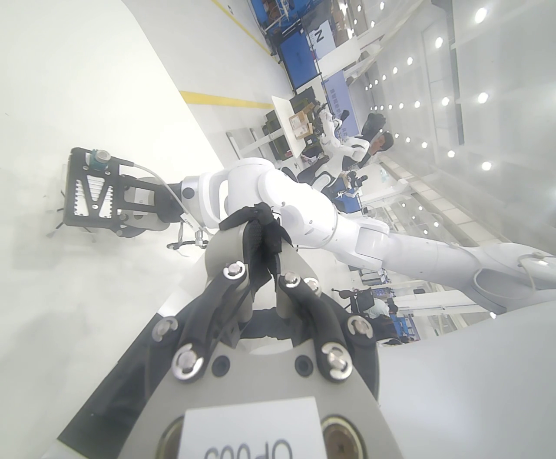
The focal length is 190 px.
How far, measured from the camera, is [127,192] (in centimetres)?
20.3

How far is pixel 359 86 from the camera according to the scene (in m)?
5.61

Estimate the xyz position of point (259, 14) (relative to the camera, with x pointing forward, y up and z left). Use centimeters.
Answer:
(411.8, 454.8, 17.5)

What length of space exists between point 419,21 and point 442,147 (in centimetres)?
284.5

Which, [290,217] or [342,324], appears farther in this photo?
[290,217]

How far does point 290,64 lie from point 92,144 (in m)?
6.16

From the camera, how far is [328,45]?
190.03 inches

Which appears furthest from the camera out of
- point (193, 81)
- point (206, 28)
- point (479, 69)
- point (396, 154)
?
point (396, 154)

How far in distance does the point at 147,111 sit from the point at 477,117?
6.14 m

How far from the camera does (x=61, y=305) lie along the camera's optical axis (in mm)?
247

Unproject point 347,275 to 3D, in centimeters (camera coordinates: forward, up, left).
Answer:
(524.5, -128.1, -216.9)

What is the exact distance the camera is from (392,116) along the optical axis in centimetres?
574.3

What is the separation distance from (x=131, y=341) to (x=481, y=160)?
6.45 metres

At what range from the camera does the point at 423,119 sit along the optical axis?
5.08 metres

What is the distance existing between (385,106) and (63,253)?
7.47m

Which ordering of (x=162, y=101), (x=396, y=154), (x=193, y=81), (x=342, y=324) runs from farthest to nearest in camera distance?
(x=396, y=154)
(x=193, y=81)
(x=162, y=101)
(x=342, y=324)

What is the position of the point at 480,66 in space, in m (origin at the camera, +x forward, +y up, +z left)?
(3.655, 3.048, -4.033)

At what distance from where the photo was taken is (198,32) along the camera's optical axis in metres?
2.09

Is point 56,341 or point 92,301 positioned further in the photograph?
point 92,301

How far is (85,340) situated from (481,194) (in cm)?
676.3

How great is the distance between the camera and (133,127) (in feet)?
1.32

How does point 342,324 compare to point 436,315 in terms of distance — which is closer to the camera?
point 342,324

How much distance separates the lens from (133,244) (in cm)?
34.2
